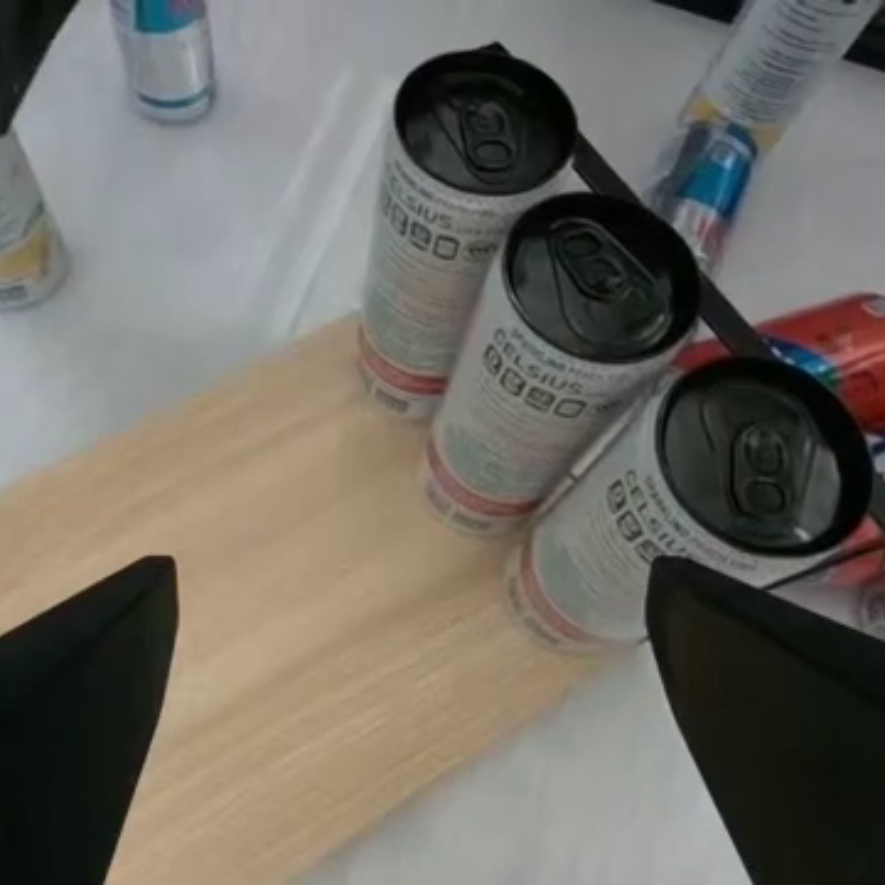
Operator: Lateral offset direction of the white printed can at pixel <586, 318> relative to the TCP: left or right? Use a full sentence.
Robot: With respect to the fingers, the white printed can at pixel <586, 318> is located on the right.
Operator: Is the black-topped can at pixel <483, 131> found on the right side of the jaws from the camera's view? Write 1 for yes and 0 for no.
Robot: 1
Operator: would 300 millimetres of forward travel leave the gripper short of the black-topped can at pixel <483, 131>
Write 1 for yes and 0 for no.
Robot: 0
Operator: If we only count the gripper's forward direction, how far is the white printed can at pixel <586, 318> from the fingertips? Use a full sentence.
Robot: The forward offset of the white printed can at pixel <586, 318> from the gripper's fingertips along the tool axis is 11.1 centimetres.
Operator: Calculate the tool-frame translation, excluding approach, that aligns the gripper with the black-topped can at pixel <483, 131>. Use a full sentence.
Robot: The in-plane displacement from the gripper axis to the black-topped can at pixel <483, 131> amounts to 3.3 centimetres right and 6.4 centimetres up.
